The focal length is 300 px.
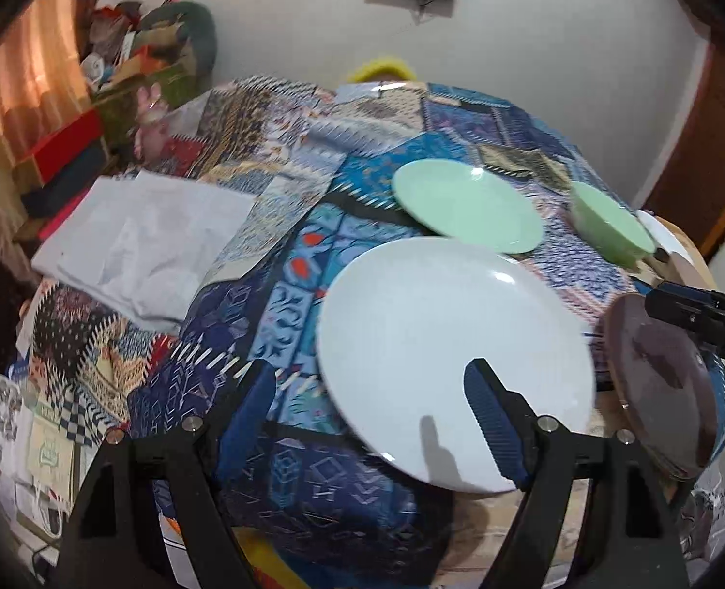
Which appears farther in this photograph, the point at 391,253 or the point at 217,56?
the point at 217,56

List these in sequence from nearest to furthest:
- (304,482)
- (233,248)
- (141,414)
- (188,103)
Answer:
(304,482)
(141,414)
(233,248)
(188,103)

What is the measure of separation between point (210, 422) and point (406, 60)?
157.9cm

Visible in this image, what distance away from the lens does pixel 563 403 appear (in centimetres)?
15.2

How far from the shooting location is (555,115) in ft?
3.992

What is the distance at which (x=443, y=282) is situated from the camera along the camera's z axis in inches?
8.66

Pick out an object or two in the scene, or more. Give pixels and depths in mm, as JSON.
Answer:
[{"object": "white plate", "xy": [452, 355], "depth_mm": 183}, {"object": "folded white cloth", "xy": [143, 244], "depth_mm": 389}]

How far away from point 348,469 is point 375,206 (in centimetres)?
23.9

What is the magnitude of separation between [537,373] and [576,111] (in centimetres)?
187.5

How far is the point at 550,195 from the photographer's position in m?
0.344

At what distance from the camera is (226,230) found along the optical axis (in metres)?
0.416

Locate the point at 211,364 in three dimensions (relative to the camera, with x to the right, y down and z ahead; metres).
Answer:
(-0.096, 0.044, 0.167)

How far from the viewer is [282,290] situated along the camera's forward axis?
0.206m

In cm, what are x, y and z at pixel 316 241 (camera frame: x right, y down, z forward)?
(-3.8, -4.4, 24.1)

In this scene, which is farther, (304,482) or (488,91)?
(488,91)

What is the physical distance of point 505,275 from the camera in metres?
0.226

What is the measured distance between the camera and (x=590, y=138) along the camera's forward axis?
1.271m

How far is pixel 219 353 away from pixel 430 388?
0.132m
